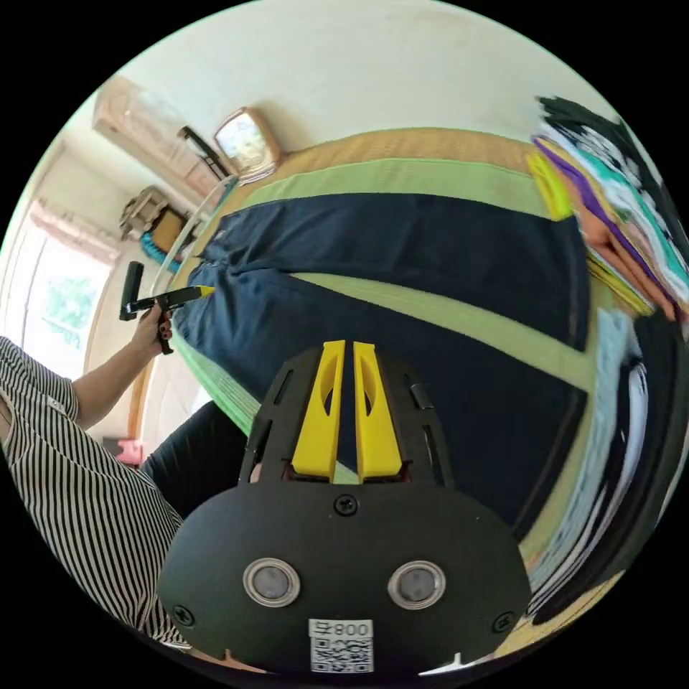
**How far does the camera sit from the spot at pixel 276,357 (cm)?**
Around 43.9cm.

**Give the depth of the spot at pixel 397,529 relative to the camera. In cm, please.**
It's roughly 4.0cm from the lens.

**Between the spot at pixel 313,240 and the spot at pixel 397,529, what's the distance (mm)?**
566mm

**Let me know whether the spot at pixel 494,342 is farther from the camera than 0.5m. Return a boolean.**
False

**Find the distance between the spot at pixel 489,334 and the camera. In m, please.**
Roughly 0.299m from the viewpoint.

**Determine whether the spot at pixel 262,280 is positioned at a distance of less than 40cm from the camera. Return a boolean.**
False

